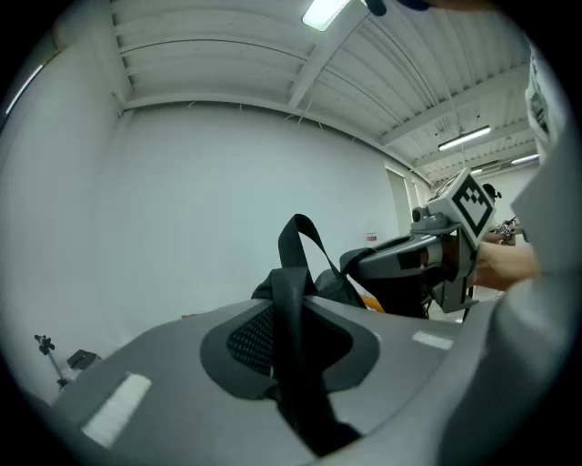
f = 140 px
Input: camera to pixel (255, 106) distance pls
Give it in centimeters. Reply in plain English.
Output: Pixel (255, 106) has a depth from the camera of 127 cm.
Input: How far is pixel (269, 190) to pixel (262, 176)? Give it in centimeters. Reply in plain English.
Output: The segment joining pixel (269, 190) and pixel (262, 176) has a length of 17 cm.
Input: Depth comparison between pixel (253, 161) and pixel (204, 223): which is farther? Reply in plain English.
Output: Depth comparison of pixel (253, 161) and pixel (204, 223): the farther is pixel (253, 161).
